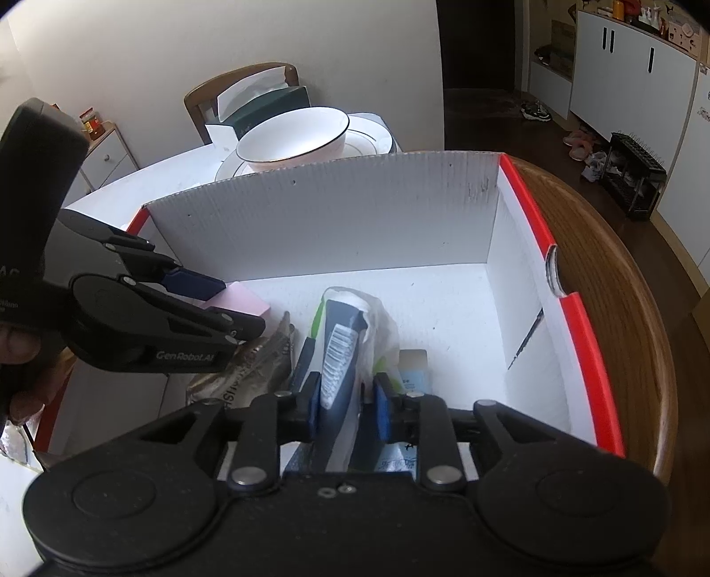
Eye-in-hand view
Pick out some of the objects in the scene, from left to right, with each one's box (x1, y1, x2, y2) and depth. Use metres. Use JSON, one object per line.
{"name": "white cardboard box", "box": [36, 152, 624, 455], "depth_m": 0.257}
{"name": "white cabinet", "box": [82, 130, 128, 189], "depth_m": 0.932}
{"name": "wooden chair", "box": [184, 62, 299, 144], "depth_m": 0.951}
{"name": "green tissue box", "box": [206, 86, 310, 139], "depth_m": 0.411}
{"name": "white plate", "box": [215, 116, 393, 182], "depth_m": 0.349}
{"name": "white bowl", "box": [237, 107, 350, 172], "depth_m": 0.326}

